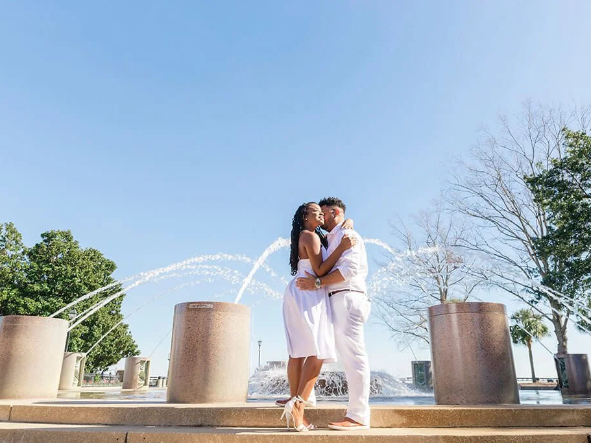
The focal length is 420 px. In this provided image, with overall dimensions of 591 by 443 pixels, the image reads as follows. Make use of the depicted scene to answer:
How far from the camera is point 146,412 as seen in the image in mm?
4640

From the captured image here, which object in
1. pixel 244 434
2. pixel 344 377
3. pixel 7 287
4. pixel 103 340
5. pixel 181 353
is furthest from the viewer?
pixel 103 340

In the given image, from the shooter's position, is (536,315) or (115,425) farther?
(536,315)

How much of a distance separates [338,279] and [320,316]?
40 centimetres

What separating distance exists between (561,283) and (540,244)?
6.90ft

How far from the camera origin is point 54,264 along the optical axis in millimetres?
38701

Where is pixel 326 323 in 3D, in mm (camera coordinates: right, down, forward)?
(303, 987, 4019)

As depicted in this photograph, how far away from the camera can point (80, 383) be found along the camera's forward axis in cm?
2462

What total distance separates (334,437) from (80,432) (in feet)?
7.70

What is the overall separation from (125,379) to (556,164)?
22.7 metres

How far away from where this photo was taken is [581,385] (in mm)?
12444

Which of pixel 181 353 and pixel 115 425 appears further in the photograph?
pixel 181 353

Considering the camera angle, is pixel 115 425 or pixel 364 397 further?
pixel 115 425

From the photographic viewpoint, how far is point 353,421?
3816 mm

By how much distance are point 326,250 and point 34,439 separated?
3280mm

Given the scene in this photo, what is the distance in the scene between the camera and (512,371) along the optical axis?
6.27 metres

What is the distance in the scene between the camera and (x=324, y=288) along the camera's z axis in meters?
4.18

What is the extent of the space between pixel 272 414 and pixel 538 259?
2313 centimetres

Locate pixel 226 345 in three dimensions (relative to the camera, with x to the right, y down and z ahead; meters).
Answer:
(-1.02, 1.85, 6.30)

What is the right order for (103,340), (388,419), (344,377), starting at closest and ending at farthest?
(388,419) < (344,377) < (103,340)

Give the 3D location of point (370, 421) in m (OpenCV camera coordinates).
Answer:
(0.77, 2.05, 4.27)

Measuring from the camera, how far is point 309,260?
166 inches

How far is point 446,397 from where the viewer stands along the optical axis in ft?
20.5
